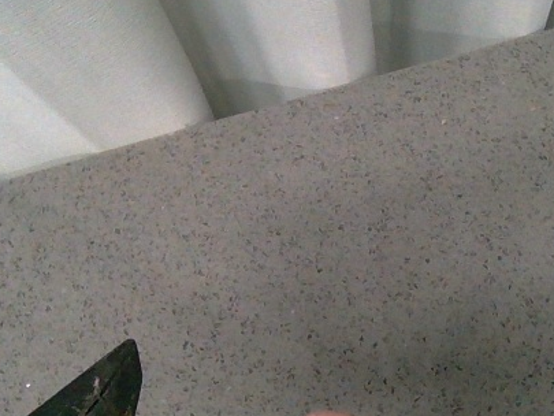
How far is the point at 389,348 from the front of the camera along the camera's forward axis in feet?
0.861

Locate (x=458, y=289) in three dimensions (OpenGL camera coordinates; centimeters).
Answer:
(9.1, -4.1, -26.7)

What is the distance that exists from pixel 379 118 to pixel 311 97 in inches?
1.76

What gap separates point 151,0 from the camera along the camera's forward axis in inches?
11.18

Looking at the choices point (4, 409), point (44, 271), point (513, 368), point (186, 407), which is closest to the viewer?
point (513, 368)

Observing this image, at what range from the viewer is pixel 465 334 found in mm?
258

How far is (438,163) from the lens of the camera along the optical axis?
29.8cm

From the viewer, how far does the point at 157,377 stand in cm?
28.2

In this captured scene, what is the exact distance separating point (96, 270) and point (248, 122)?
12.4 centimetres

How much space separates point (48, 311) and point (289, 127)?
0.174 meters

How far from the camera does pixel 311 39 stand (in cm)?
30.4

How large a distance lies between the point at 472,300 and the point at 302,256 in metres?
0.090

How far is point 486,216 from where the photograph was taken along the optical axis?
0.919 ft

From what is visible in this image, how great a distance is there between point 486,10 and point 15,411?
0.349 metres

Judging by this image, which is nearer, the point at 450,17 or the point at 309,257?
the point at 309,257

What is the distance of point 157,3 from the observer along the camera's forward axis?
11.60 inches

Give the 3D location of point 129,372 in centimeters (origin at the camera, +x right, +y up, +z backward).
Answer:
(-2.6, -2.9, -9.5)

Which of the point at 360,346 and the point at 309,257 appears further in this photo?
the point at 309,257

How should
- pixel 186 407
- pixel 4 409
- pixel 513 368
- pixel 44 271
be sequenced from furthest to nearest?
pixel 44 271
pixel 4 409
pixel 186 407
pixel 513 368

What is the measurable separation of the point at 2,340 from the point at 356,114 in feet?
0.787

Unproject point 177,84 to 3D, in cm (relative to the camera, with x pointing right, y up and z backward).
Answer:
(-5.8, 7.2, -32.5)

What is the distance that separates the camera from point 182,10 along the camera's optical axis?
1.013 ft

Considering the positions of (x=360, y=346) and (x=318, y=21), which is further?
(x=318, y=21)
